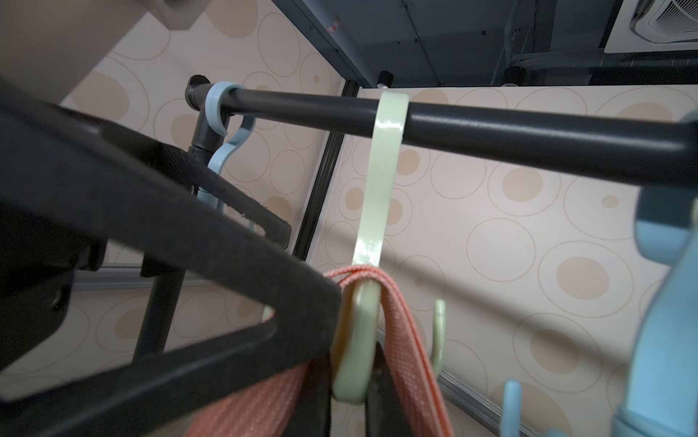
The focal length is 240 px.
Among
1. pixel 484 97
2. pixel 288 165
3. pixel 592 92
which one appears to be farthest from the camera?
pixel 288 165

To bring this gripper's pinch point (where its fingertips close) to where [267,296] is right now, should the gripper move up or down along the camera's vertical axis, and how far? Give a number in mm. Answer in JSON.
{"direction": "up", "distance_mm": 36}

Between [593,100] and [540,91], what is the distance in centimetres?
7.6

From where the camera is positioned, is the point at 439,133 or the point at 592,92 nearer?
the point at 439,133

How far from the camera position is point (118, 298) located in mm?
409

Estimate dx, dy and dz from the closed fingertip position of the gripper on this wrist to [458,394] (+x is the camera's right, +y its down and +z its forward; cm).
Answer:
(19.0, 23.3, 32.2)

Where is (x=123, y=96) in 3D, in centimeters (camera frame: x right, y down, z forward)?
(-32.2, -16.1, 34.9)

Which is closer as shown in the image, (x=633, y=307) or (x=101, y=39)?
(x=101, y=39)

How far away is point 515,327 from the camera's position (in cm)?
40.3

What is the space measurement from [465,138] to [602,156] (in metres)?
0.043

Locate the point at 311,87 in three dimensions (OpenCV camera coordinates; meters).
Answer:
(-0.089, -0.292, 0.590)

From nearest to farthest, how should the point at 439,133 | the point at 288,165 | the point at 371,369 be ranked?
the point at 371,369 < the point at 439,133 < the point at 288,165

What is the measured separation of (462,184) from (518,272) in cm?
17.4

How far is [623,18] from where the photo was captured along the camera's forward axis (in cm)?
139.8

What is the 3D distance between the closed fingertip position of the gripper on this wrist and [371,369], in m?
0.028

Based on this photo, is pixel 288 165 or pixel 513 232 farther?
pixel 288 165

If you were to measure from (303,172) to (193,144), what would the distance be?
0.440m

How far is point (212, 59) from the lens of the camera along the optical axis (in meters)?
0.418

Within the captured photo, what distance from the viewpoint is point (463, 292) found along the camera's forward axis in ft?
1.489

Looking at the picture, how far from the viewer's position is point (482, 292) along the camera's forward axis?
437 millimetres

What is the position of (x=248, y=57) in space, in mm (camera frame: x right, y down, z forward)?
(-188, -282, 461)

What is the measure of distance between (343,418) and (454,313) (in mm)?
352

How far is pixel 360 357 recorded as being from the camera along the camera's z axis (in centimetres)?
6.9

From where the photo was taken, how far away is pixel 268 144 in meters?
0.544

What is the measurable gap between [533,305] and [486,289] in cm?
6.8

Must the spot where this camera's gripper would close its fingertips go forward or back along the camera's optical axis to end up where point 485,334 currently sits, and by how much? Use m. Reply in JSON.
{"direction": "forward", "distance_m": 0.330}

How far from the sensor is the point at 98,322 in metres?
0.397
